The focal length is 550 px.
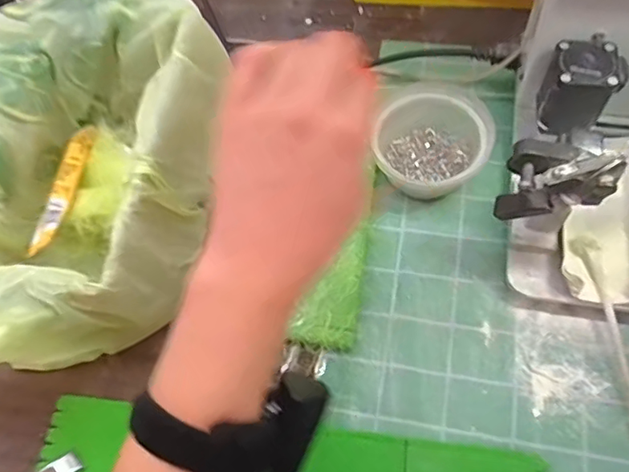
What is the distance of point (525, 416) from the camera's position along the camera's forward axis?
0.389 m

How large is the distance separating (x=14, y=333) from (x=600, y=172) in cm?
37.2

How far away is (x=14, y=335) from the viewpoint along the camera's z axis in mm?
352

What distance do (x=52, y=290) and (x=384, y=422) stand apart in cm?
24.5

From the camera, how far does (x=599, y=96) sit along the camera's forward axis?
0.389 meters

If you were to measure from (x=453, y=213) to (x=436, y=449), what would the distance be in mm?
189

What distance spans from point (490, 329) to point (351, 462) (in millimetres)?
143

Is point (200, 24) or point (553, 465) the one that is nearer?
point (553, 465)

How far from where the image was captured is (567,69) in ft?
1.254

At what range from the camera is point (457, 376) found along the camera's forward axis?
40.6 cm

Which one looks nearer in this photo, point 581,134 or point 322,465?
point 581,134

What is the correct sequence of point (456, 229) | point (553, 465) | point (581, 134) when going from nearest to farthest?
point (581, 134) → point (553, 465) → point (456, 229)

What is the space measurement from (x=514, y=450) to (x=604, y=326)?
11.9 cm

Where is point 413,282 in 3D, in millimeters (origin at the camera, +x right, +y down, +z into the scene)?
(79, 37, 440)

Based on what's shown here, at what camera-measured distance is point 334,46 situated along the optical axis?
0.947ft

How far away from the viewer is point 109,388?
42.1cm

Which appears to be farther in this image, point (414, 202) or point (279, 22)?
point (279, 22)

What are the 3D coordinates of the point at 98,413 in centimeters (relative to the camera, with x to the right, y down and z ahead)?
(-15.8, 13.0, 40.6)

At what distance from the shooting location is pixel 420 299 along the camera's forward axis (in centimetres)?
43.3

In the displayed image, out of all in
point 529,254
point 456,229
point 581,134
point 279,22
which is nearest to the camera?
point 581,134

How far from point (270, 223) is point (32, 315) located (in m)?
0.188

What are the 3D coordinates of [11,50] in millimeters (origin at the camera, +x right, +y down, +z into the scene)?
(-239, -147, 433)

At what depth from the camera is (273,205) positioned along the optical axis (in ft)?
0.899
